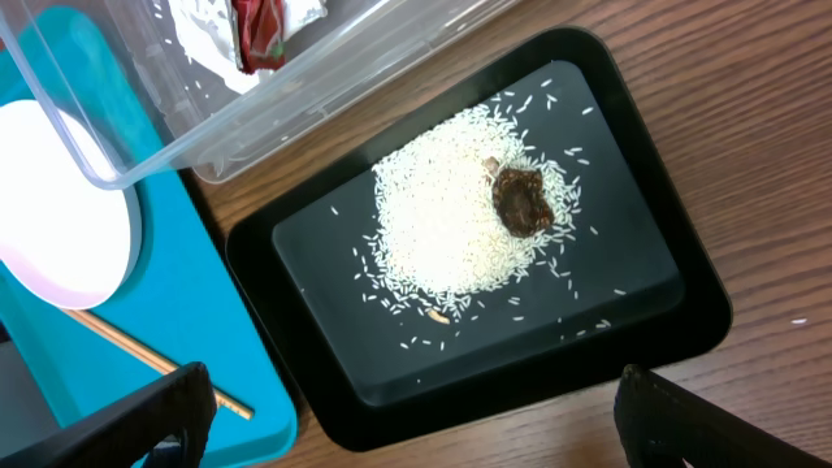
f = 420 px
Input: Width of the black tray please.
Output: 10.9 inches
